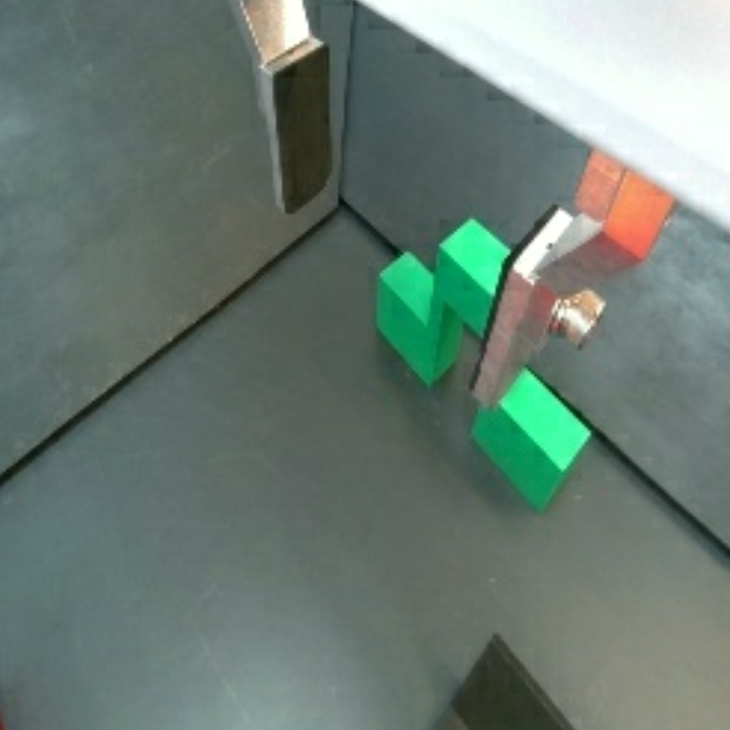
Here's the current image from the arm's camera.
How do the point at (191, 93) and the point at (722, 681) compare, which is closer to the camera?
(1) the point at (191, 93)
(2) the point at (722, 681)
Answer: 2
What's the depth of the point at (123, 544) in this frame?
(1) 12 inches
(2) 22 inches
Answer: 1
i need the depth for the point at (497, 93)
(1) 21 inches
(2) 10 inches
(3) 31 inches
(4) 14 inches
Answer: 4
